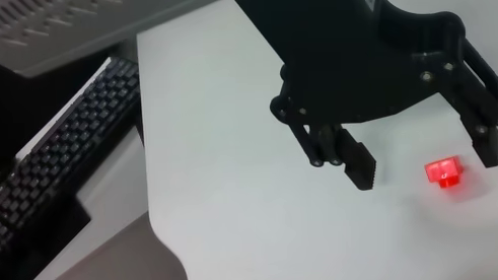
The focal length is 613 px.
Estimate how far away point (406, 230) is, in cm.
31.4
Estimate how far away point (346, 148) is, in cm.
29.8
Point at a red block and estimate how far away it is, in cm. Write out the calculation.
Position in the image: (444, 173)
Endpoints: (427, 178), (463, 168)
Apparent size = √((463 - 427)² + (178 - 168)²) = 37 px
Real size ≈ 1.9 cm
Distance from the camera = focal length × real size / apparent size = 613 × 1.9 / 37 = 31.5 cm
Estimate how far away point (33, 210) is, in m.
0.760
